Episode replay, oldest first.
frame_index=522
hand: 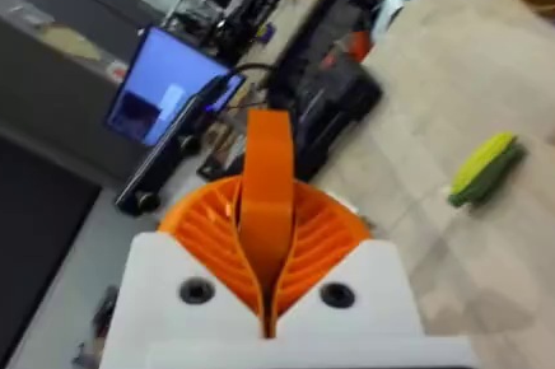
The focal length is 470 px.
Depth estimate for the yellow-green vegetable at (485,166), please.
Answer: Looks like 18.1 in.
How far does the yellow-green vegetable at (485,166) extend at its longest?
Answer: Roughly 3.6 in.
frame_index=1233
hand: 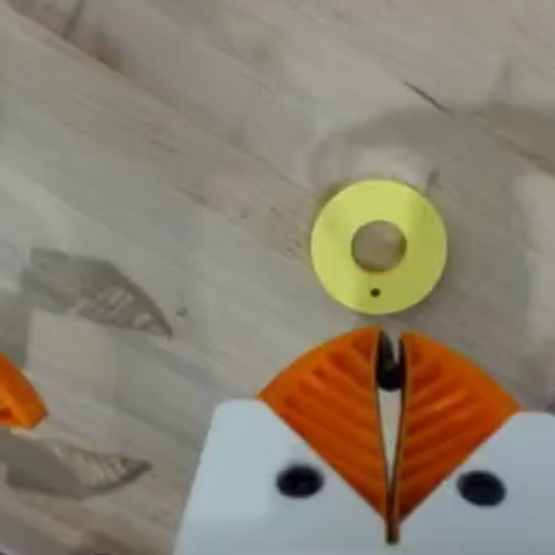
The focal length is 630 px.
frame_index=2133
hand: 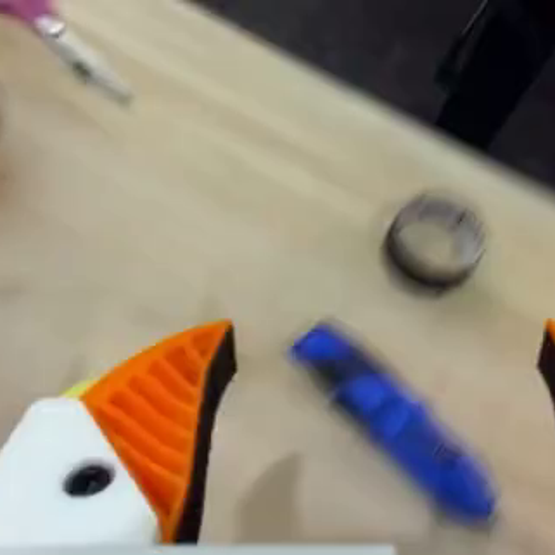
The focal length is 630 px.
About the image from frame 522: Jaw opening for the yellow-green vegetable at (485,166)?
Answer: My estimate is 1.6 in.
